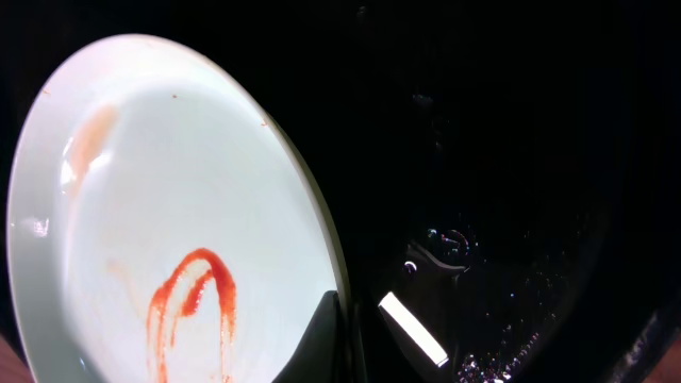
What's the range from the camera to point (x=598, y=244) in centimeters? 10.5 cm
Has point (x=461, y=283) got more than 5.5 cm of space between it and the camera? yep
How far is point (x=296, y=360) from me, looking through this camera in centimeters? 6.0 cm
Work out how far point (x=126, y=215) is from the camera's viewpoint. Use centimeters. 16.4 cm
